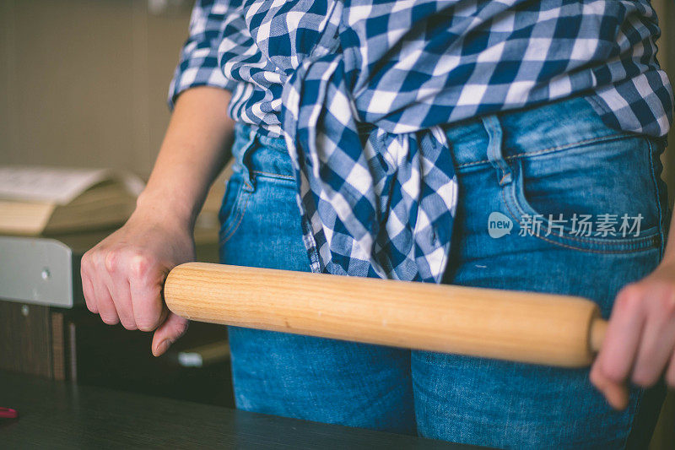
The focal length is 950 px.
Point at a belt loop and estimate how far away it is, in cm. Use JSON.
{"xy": [497, 149], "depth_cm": 68.8}
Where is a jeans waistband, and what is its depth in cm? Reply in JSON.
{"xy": [466, 137], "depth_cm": 70.8}
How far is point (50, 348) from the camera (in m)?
0.903
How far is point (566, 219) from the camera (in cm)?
69.3
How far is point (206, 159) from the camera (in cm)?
85.2
